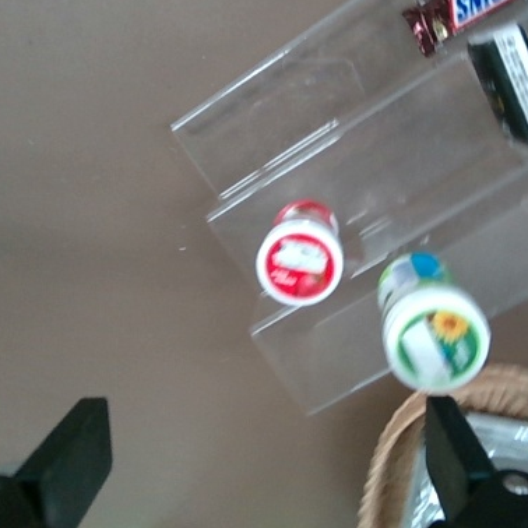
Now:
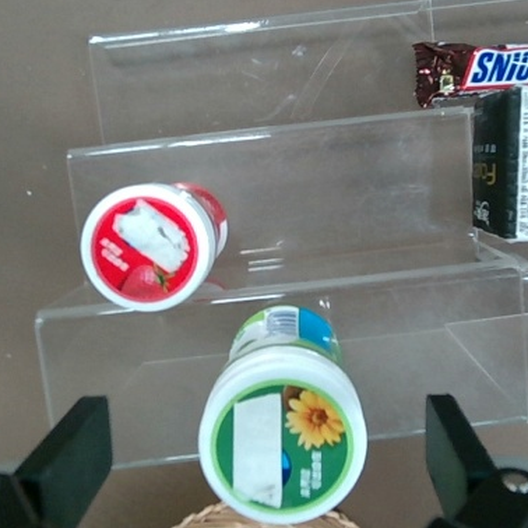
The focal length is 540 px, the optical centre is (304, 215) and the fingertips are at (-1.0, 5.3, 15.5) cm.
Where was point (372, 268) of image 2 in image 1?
[446, 203]
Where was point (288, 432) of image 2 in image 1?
[436, 340]
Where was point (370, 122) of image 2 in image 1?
[399, 97]
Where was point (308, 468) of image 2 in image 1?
[456, 354]
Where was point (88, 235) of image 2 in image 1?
[262, 274]
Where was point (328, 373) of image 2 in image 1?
[445, 296]
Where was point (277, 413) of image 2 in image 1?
[425, 332]
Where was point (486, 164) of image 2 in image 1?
[494, 98]
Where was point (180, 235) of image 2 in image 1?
[316, 248]
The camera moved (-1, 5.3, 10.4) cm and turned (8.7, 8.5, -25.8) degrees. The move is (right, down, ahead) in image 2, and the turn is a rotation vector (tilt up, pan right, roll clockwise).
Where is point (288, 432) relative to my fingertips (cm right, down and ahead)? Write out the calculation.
In image 1: (436, 340)
Lens distortion: small
Without the rotation = (436, 340) rotated by (-8.7, -8.5, 25.8) degrees = (273, 454)
Shift in y = 454 - 432 = 22 px
Pixels from centre = 454 - 215 = 239 px
Depth = (focal length * move down - pixels from centre * move ahead) / shift = (540 * 5.3 - 239 * 10.4) / 22 = (2862 - 2485.6) / 22 = 376.4 / 22 = 17.1 cm
Right of the camera = (x - centre x) * depth / focal length = (288 - 304) * 17.1 / 540 = -0.5 cm
Down from the camera = (y - centre y) * depth / focal length = (432 - 215) * 17.1 / 540 = 6.9 cm
From the fingertips = (right, down, depth) - fingertips = (-0.5, 6.9, 17.1) - (-1.0, 5.3, 15.5) = (0.5, 1.6, 1.6) cm
If I closed now, would that point be between the fingertips? maybe
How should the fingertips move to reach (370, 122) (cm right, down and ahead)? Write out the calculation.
In image 1: (399, 97)
Lens distortion: small
Without the rotation = (399, 97) rotated by (-8.7, -8.5, 25.8) degrees = (342, 213)
Shift in y = 213 - 122 = 91 px
Pixels from centre = 213 - 215 = -2 px
Depth = (focal length * move down - pixels from centre * move ahead) / shift = (540 * 5.3 - (-2) * 10.4) / 91 = (2862 - (-20.8)) / 91 = 2882.8 / 91 = 31.7 cm
Right of the camera = (x - centre x) * depth / focal length = (370 - 304) * 31.7 / 540 = 3.9 cm
Down from the camera = (y - centre y) * depth / focal length = (122 - 215) * 31.7 / 540 = -5.5 cm
From the fingertips = (right, down, depth) - fingertips = (3.9, -5.5, 31.7) - (-1.0, 5.3, 15.5) = (4.9, -10.8, 16.2) cm
If I closed now, would that point be between the fingertips? no
